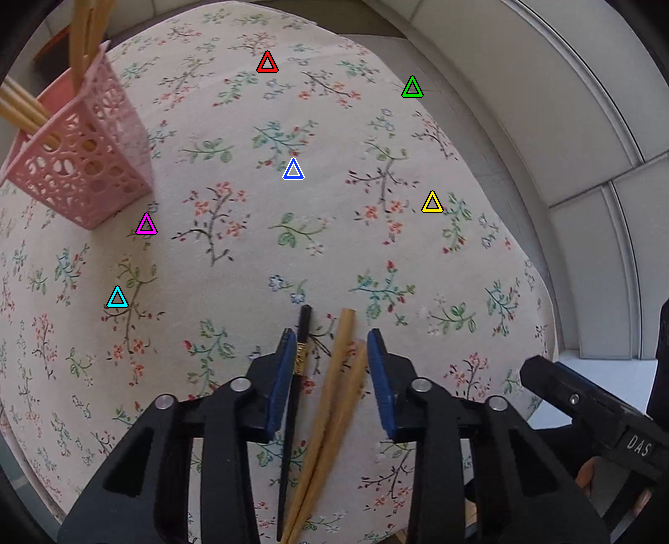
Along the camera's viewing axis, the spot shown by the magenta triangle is 5.5 in out.
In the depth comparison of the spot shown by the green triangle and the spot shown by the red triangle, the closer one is the spot shown by the red triangle.
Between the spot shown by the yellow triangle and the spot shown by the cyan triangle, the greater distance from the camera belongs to the spot shown by the yellow triangle.
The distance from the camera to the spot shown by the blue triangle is 6.5 in.
